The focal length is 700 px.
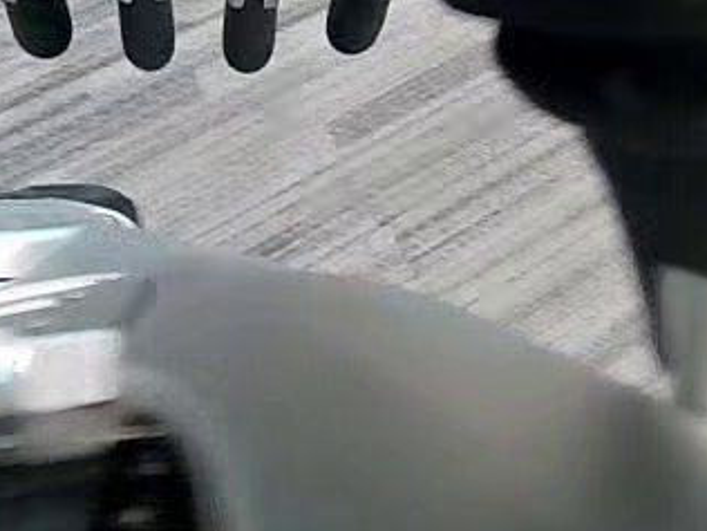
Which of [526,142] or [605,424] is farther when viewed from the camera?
[526,142]

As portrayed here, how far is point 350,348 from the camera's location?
150 mm

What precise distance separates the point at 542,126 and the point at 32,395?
62.2 centimetres

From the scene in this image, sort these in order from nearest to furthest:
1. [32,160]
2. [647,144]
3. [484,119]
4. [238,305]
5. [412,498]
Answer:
[647,144], [412,498], [238,305], [32,160], [484,119]

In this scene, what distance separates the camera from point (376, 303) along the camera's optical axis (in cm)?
16.2

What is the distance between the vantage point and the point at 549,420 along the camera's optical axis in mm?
126

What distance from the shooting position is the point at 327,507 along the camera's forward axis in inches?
4.62

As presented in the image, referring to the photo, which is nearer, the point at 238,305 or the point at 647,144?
the point at 647,144

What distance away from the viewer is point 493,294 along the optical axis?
0.696 metres

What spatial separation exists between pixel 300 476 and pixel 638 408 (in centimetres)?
5.7

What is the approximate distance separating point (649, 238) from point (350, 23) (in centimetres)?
11.5

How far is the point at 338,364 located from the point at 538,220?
595 millimetres

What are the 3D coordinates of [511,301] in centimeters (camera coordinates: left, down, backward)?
(-14.5, 3.2, -70.2)

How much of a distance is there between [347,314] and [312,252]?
475mm

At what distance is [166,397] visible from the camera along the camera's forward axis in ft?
0.504

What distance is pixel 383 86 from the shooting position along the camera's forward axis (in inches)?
25.78

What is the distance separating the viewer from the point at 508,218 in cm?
70.0

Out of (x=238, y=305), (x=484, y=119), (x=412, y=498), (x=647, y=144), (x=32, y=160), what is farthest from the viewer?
(x=484, y=119)

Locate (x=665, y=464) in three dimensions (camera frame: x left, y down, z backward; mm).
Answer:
(-45, 29, -116)

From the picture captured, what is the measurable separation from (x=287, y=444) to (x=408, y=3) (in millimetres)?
602

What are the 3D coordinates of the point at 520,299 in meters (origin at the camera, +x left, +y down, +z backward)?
(-0.154, 0.030, -0.705)

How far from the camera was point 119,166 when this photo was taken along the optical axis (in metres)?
0.580

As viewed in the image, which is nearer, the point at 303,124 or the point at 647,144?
the point at 647,144
